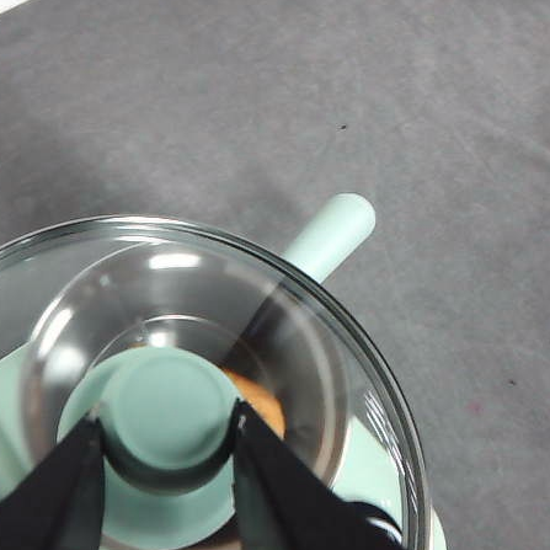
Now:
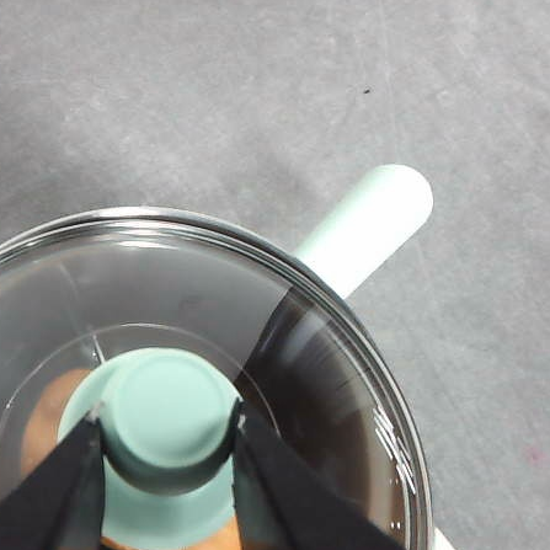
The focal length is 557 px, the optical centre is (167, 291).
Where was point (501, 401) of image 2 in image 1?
[450, 367]
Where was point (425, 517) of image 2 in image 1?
moved
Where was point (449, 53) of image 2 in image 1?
[411, 92]
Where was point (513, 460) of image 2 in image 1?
[459, 411]
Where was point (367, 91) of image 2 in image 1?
[344, 127]
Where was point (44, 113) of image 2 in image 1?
[90, 156]
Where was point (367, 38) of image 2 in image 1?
[343, 83]
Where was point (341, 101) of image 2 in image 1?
[323, 136]
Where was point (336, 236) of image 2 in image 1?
[306, 246]
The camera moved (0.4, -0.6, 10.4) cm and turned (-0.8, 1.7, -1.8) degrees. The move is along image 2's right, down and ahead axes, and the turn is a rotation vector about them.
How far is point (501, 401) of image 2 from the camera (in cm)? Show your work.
Same point in image 1: (450, 367)
Lens distortion: small
With the camera's turn undone = (450, 367) rotated by (0.8, -1.7, 1.8) degrees = (427, 367)
Shift in x = 427 − 501 = -74 px
Pixels from centre = 427 − 167 = 260 px
Depth = (focal length × move right − pixels from centre × move ahead) ÷ shift = (557 × 0.4 − 260 × 10.4) ÷ (-74) = (222.8 − 2704) ÷ (-74) = -2481.2 ÷ (-74) = 33.5 cm
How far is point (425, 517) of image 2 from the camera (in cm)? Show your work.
Same point in image 1: it moved, so can't triangulate
Depth ≈ 15.9 cm
